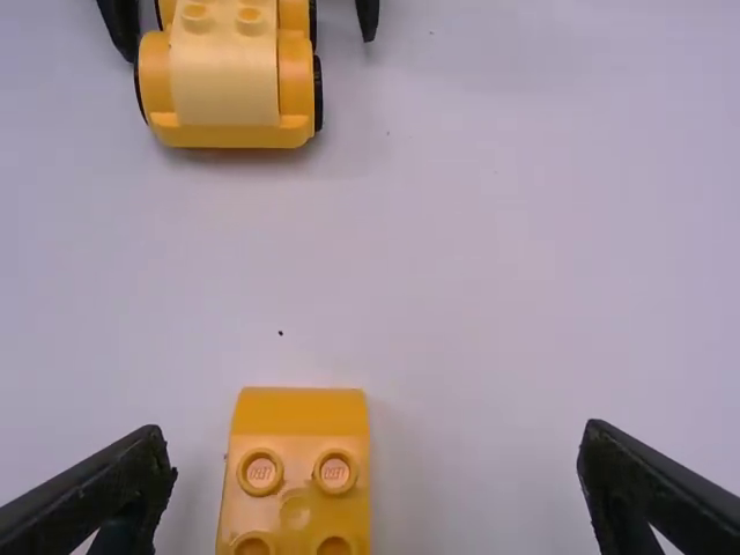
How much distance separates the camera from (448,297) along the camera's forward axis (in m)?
0.148

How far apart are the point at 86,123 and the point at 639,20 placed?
281mm

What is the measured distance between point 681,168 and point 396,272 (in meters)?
0.140

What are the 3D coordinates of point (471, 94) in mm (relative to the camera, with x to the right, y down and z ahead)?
(44, -84, 200)

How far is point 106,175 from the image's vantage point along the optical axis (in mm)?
156

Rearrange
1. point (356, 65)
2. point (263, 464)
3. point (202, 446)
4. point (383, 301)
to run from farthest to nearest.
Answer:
point (356, 65) > point (383, 301) > point (202, 446) > point (263, 464)

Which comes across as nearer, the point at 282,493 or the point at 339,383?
the point at 282,493

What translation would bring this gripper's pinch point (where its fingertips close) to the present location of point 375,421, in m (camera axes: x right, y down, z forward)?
(0.000, 0.004, 0.031)

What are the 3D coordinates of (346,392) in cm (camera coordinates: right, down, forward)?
(-0.6, 2.7, 11.3)

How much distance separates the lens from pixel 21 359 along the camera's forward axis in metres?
0.123

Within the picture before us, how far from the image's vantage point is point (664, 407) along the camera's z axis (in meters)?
0.138

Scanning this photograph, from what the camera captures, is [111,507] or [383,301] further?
[383,301]

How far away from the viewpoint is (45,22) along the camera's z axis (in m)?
0.191

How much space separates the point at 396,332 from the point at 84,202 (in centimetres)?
11.2

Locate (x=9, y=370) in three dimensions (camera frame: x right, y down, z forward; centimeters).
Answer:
(-9.8, 2.4, 12.1)

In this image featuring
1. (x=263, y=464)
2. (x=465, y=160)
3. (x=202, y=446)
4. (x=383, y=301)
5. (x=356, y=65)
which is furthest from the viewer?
(x=356, y=65)

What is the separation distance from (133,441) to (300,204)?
9.7cm

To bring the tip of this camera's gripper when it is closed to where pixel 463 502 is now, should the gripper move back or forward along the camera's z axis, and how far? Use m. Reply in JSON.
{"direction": "forward", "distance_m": 0.023}

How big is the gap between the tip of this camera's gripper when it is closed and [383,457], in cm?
2.9

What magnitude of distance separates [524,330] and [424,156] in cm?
7.8

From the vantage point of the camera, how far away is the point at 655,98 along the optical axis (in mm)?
215

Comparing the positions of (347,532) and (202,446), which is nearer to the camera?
(347,532)

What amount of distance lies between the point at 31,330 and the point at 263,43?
10.9 centimetres

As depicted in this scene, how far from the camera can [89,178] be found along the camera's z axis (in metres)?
0.155

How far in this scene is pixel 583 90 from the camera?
8.31 inches

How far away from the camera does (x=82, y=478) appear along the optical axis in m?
0.070

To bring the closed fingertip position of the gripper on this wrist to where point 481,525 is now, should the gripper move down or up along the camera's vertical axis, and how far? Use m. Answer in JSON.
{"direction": "down", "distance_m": 0.028}
